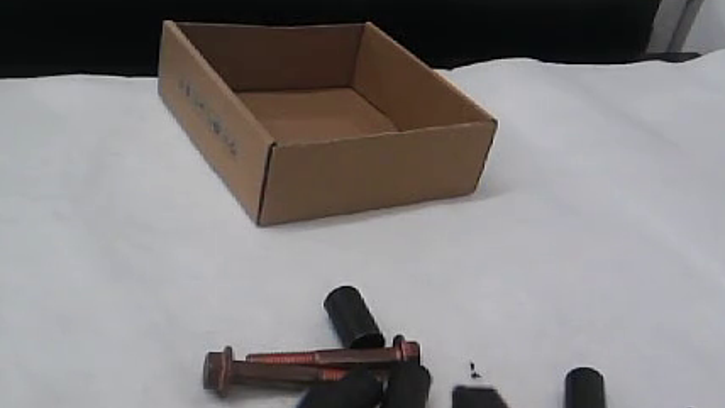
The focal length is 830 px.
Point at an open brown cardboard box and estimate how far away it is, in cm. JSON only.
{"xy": [378, 166], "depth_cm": 45.1}
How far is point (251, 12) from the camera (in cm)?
62.4
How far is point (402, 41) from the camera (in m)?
0.713
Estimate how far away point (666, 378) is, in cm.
40.4
